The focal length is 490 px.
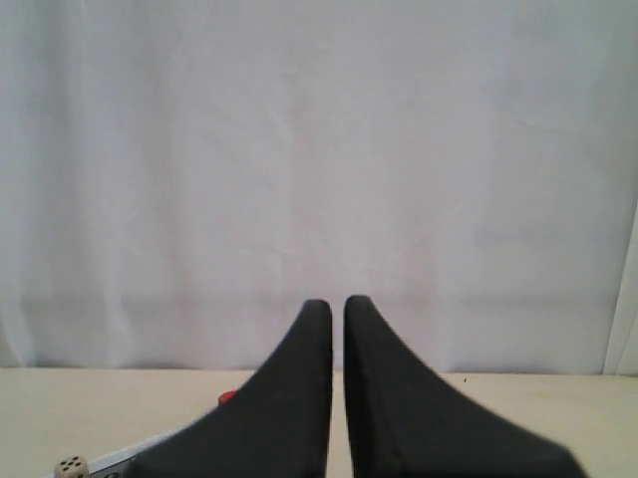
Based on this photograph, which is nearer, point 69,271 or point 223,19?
point 223,19

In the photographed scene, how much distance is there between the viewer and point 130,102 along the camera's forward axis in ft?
2.23

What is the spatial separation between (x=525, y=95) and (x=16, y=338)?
0.83 metres

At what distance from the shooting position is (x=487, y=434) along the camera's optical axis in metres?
0.06

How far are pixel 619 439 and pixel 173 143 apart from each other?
663 millimetres

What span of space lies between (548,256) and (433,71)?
30.1cm

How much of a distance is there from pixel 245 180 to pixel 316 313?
1.970ft

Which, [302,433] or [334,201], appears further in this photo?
[334,201]

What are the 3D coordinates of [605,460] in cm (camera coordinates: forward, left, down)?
(52.8, -30.7, 25.8)

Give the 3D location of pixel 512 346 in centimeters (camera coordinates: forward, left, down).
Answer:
(71.7, -28.2, 18.3)

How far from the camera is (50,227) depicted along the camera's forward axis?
729 mm

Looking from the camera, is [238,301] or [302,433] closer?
[302,433]

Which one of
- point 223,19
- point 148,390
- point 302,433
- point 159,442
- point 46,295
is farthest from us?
point 46,295

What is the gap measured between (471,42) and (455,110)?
85 millimetres

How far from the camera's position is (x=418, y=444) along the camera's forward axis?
0.06 metres

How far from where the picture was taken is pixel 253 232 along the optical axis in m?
0.71

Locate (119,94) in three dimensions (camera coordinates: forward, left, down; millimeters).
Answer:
(679, 273, -173)

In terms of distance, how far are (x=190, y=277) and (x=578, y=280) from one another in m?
0.55

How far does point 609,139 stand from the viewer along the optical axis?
2.129 feet

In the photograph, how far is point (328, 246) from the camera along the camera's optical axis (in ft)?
2.31

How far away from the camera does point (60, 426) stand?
2.029ft

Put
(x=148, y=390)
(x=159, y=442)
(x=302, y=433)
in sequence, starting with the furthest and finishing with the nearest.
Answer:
1. (x=148, y=390)
2. (x=159, y=442)
3. (x=302, y=433)

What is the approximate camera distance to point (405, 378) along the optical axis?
0.255ft
